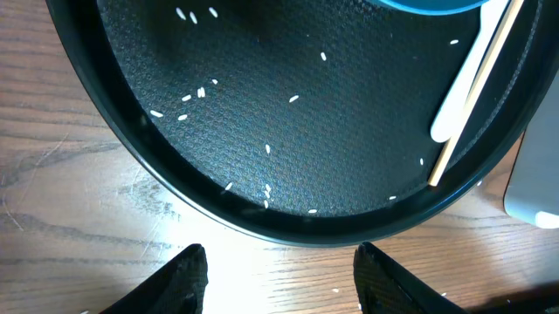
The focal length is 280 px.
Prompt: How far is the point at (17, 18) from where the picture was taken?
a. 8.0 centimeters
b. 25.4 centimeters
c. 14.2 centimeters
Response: c.

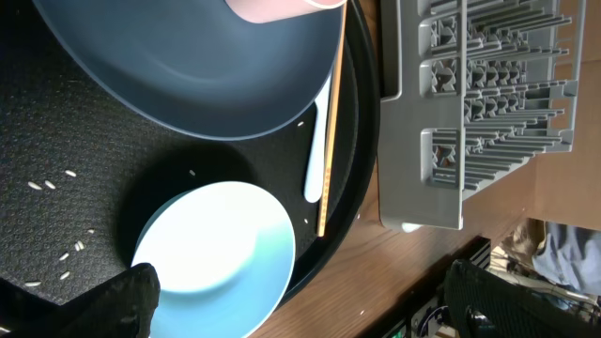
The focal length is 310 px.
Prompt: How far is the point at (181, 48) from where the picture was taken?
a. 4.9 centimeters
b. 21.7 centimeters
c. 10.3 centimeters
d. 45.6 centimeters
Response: b.

